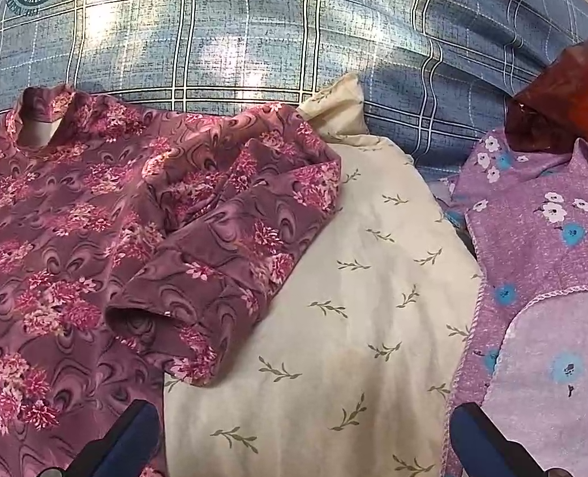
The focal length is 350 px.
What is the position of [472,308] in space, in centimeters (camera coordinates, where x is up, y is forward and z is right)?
(-4.7, 22.5, 13.0)

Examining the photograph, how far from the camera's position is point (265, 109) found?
1.152 feet

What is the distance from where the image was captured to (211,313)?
174 millimetres

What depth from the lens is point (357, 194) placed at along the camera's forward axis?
1.077 feet

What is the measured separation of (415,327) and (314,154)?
176mm

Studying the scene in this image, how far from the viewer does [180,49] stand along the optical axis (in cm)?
36.3

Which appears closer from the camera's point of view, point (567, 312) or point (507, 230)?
point (567, 312)

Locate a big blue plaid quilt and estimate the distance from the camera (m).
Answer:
(240, 27), 0.358 m

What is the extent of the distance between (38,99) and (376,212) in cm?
45.0

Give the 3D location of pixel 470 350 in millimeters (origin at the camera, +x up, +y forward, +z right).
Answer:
(-69, 198, 116)

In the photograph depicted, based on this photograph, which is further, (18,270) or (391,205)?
(391,205)

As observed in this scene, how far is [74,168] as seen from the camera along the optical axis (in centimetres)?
34.0

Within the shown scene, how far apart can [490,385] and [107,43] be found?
527 millimetres

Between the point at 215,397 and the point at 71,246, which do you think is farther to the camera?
the point at 71,246

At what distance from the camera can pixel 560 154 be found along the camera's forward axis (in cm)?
34.2

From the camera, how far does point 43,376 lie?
156 millimetres

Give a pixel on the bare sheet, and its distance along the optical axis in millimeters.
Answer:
(325,367), 196 millimeters

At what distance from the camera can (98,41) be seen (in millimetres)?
345

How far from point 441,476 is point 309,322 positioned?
126mm
